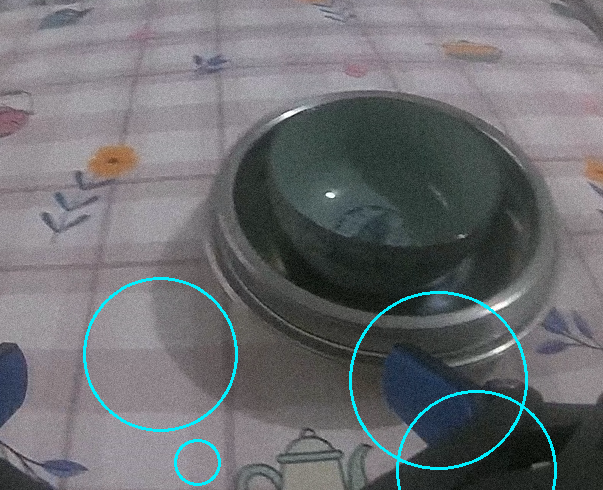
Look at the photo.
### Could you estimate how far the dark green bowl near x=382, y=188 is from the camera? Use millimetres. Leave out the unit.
309

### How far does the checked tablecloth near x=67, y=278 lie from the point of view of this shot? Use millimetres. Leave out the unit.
293

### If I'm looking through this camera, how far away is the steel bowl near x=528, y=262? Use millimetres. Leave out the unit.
236

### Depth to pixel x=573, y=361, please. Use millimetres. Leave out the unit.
266

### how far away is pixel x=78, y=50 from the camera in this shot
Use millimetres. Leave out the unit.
491

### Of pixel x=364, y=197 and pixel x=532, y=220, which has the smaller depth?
pixel x=532, y=220

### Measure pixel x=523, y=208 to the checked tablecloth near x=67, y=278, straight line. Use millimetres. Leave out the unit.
249

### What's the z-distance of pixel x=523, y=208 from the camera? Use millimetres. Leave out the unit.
266

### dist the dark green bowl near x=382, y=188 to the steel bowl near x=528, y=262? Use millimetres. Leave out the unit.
101

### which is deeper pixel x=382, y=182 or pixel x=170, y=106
pixel x=170, y=106

